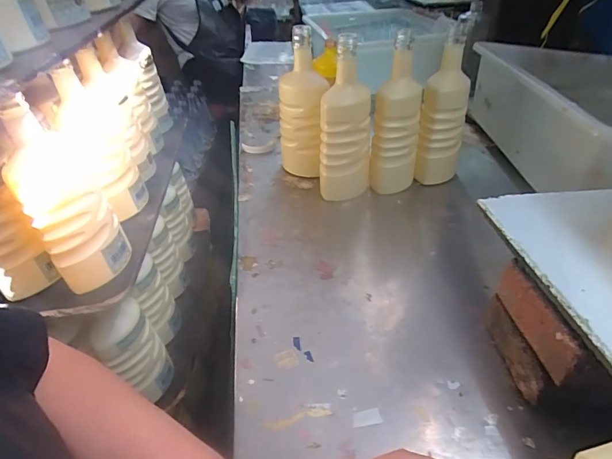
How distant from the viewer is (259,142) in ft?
2.83

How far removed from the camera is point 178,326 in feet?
2.57

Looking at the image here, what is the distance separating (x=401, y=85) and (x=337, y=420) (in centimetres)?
47.3

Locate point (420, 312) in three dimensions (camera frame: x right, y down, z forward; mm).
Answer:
(142, 103, 486)

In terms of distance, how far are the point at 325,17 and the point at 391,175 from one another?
71.7 cm

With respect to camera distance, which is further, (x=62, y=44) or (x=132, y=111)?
(x=132, y=111)

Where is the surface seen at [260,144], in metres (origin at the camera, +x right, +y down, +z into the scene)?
(-0.098, -0.181, 0.838)

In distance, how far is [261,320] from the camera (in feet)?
1.58

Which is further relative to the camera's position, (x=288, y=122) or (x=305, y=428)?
(x=288, y=122)

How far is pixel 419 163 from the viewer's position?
2.323 feet

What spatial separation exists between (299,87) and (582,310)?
496 millimetres

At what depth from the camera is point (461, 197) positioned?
69.5 centimetres

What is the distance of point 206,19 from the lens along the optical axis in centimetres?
131.8

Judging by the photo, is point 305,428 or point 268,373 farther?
point 268,373

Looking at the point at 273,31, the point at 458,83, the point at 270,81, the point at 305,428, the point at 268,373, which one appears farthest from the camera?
the point at 273,31

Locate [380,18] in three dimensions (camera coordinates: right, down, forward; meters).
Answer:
(0.204, -0.579, 1.074)

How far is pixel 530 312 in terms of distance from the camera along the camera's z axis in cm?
37.1

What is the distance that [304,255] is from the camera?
58.1cm

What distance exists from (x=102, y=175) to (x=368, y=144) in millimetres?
410

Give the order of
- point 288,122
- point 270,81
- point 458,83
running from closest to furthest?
point 458,83 → point 288,122 → point 270,81

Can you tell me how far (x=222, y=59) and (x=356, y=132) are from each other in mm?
962

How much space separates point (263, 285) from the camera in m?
0.53

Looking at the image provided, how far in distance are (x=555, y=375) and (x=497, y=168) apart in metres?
0.52
